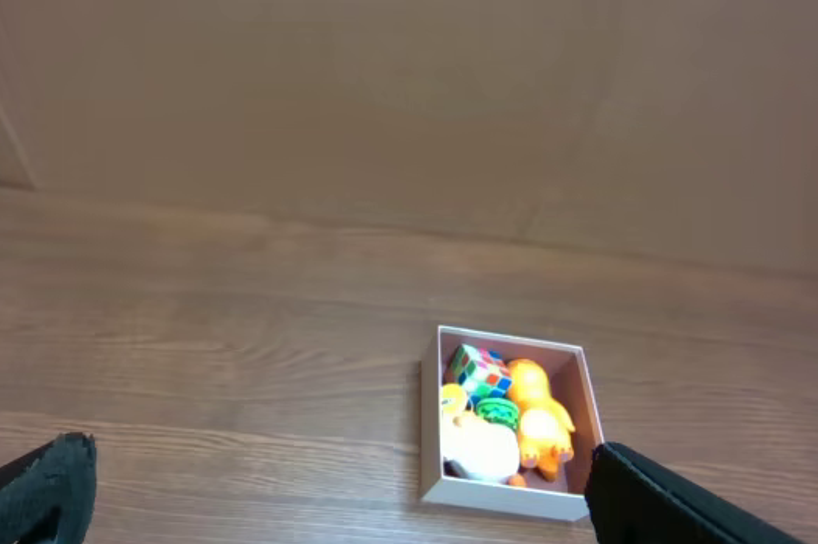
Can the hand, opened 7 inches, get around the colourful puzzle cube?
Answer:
yes
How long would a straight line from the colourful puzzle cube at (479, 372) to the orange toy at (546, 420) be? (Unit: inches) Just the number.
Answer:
3.7
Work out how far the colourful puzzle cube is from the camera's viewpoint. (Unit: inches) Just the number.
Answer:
24.4
